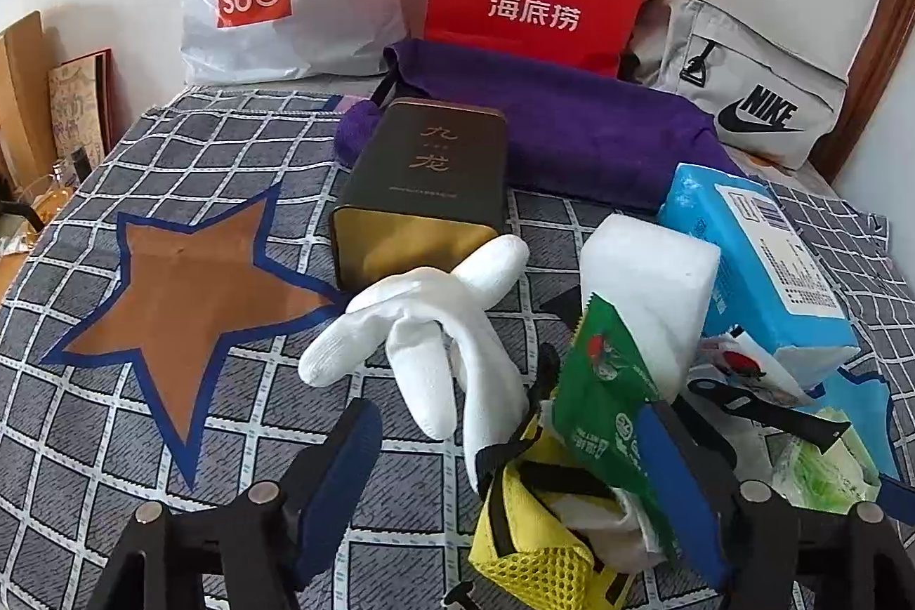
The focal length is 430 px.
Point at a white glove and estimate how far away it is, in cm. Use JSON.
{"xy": [410, 310], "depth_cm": 15.3}
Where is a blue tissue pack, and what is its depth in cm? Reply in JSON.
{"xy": [772, 291], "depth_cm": 20.7}
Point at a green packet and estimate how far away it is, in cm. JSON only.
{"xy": [605, 387], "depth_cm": 13.6}
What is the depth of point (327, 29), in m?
0.322
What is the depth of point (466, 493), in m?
0.162
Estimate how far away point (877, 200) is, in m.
0.541
